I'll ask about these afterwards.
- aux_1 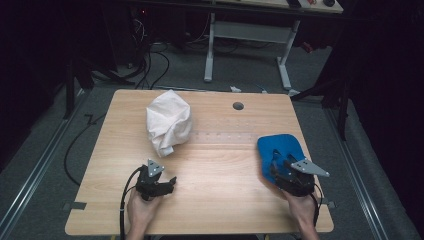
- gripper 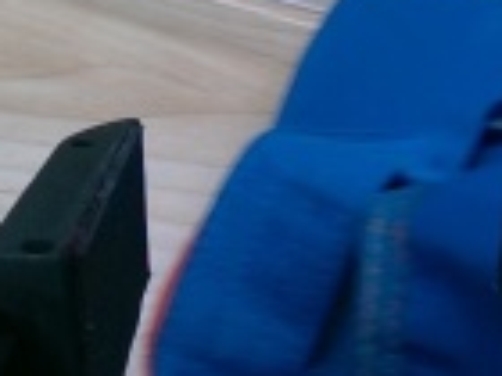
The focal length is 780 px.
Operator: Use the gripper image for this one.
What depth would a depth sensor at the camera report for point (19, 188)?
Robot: 213 mm
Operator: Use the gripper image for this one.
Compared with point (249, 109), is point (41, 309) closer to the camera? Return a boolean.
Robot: true
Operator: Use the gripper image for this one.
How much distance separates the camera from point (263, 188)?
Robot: 165 mm
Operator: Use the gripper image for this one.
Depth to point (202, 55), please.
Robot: 245 mm
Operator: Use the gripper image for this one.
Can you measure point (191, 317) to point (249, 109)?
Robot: 87 mm
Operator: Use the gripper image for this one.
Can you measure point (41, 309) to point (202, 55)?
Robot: 180 mm
